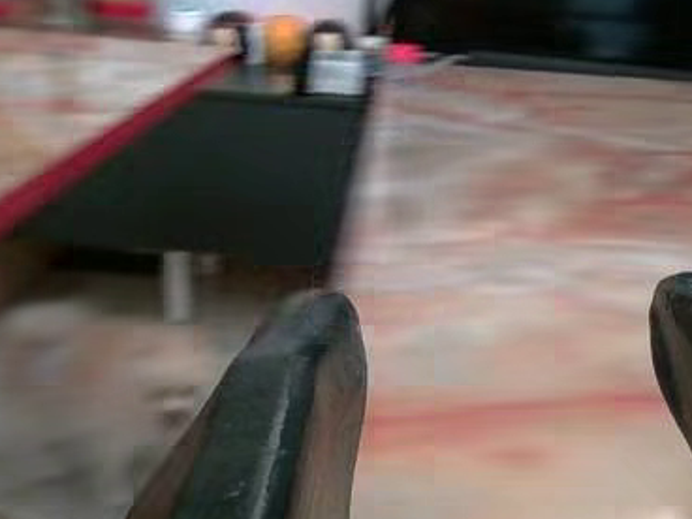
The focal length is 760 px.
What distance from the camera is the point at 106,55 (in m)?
0.802

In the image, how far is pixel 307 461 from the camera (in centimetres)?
6.7

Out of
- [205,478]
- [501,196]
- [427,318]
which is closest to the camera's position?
[205,478]

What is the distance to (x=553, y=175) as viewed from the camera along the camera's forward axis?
0.526 metres

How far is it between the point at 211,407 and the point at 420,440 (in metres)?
0.185

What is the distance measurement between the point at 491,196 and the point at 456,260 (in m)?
0.106

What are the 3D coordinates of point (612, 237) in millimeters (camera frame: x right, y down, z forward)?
(152, -12, 421)

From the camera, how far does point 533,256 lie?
39.4cm

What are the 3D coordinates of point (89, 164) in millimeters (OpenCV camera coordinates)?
(-171, -64, 531)

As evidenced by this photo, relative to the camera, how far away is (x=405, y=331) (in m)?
0.317

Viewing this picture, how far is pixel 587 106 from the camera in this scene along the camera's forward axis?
2.482 ft

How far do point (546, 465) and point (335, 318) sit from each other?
171mm

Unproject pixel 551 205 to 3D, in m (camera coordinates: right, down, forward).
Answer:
(0.130, -0.034, 0.467)

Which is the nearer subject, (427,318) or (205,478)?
(205,478)

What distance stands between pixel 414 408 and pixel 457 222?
18.6 centimetres

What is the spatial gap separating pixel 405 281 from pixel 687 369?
0.892 feet

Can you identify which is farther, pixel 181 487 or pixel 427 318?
pixel 427 318

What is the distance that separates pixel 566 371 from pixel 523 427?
45 mm

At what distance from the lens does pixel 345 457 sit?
0.085 meters

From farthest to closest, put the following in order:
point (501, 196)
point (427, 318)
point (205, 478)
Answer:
point (501, 196), point (427, 318), point (205, 478)

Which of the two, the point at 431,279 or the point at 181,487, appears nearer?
the point at 181,487

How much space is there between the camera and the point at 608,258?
39.6cm

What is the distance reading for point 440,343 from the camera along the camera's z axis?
0.308 metres
